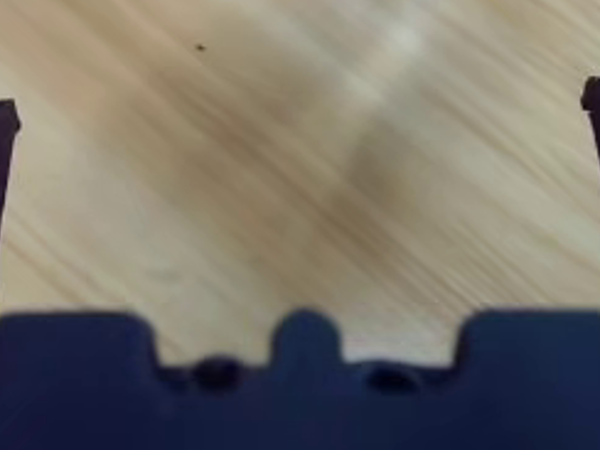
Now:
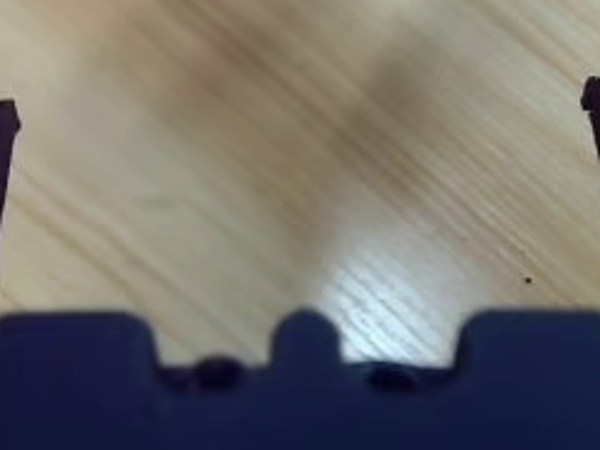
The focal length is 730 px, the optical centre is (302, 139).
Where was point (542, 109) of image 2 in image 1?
[498, 191]
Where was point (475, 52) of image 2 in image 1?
[438, 143]
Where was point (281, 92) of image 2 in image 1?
[273, 179]
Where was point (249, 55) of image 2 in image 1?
[246, 148]
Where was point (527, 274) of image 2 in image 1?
hidden
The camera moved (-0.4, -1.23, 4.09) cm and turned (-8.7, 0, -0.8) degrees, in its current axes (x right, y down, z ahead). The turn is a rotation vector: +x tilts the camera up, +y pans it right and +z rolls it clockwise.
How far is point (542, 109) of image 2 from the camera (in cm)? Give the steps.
Match in image 1: (498, 191)
Lens distortion: small
With the camera's turn undone = (498, 191) rotated by (8.7, 0, 0.8) degrees = (498, 83)
Shift in x = 498 - 542 = -44 px
Pixels from centre = 498 - 302 = 196 px
Depth = (focal length * move right - pixels from centre * move ahead) / shift = (730 * (-0.4) - 196 * 4.09) / (-44) = (-292 - 801.64) / (-44) = -1093.64 / (-44) = 24.9 cm
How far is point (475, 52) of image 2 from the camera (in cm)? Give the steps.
Match in image 1: (438, 143)
Lens distortion: small
With the camera's turn undone = (438, 143) rotated by (8.7, 0, 0.8) degrees = (440, 33)
Shift in x = 440 - 475 = -35 px
Pixels from centre = 440 - 302 = 138 px
Depth = (focal length * move right - pixels from centre * move ahead) / shift = (730 * (-0.4) - 138 * 4.09) / (-35) = (-292 - 564.42) / (-35) = -856.42 / (-35) = 24.5 cm
